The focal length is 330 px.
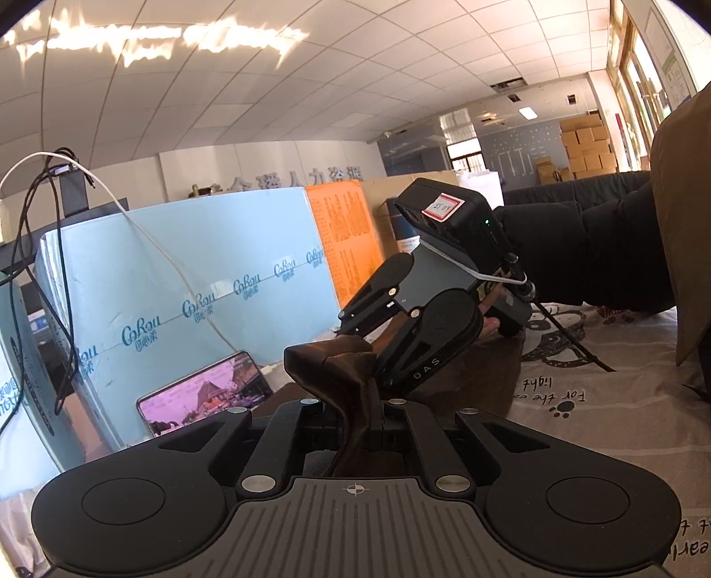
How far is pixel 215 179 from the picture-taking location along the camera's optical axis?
3.927m

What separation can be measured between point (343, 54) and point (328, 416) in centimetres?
348.4

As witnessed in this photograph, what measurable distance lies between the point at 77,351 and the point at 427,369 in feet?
1.080

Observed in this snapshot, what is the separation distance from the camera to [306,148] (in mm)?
5052

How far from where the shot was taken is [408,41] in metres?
2.472

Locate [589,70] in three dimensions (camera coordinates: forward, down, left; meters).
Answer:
(3.088, -3.529, -3.484)

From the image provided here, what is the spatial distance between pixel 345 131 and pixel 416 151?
1.677 m

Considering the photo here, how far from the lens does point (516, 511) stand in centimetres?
4.6

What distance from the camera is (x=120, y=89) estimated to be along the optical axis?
1.729 m

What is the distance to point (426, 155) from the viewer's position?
6089mm

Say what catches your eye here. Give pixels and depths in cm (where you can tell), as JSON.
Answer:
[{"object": "blue foam boards", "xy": [200, 266], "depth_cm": 39.1}, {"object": "printed bedsheet", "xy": [577, 400], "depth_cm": 19.8}, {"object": "orange board", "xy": [347, 240], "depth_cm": 73.3}, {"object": "garment", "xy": [329, 369]}]

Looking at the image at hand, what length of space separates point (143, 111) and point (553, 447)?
140.23 inches

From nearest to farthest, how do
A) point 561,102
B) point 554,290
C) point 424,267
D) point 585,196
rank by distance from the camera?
point 424,267 < point 554,290 < point 585,196 < point 561,102

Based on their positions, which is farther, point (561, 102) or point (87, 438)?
point (561, 102)

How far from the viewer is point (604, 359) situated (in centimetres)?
22.6

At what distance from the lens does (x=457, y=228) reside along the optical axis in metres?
0.199

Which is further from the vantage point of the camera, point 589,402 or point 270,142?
point 270,142

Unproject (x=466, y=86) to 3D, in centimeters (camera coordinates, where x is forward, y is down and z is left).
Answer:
(390.7, -320.9, -159.6)
